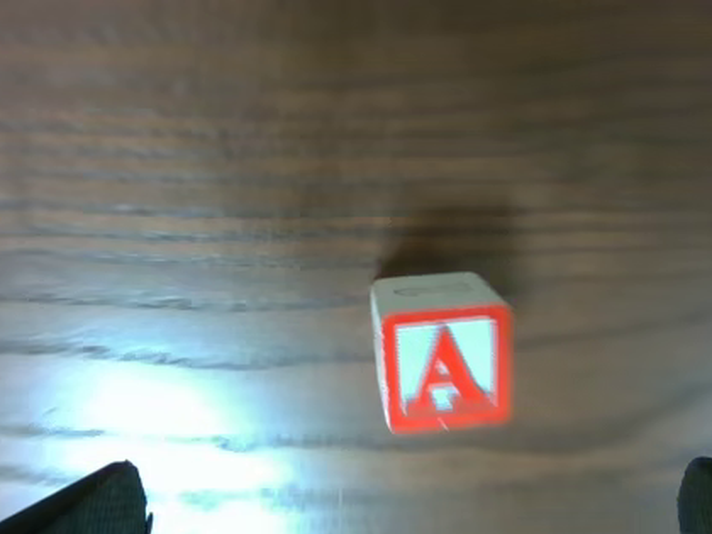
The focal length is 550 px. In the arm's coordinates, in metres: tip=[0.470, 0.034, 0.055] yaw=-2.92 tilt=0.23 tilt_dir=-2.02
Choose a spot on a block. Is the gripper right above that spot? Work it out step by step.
Block: at (439, 314)
Going straight down, the gripper lands at: (381, 414)
Gap right in the picture ≈ 0.014 m
Gap up in the picture ≈ 0.024 m
Picture right, in the arm's axes = (cos(yaw), sin(yaw)) = (cos(-2.92), sin(-2.92)) = (-0.976, -0.220)
Picture up, in the arm's axes = (-sin(yaw), cos(yaw)) = (0.220, -0.976)
Move = gap right * picture right + gap up * picture up = 0.014 * (-0.976, -0.220) + 0.024 * (0.220, -0.976) = (-0.008, -0.027) m
Goal = tip + move = (0.470, 0.034) + (-0.008, -0.027) = (0.462, 0.007) m
Distance to move = sqrt((-0.008)^2 + (-0.027)^2) = 0.028 m
Lined up (within 0.02 m)? 0.028 >= 0.02, so no
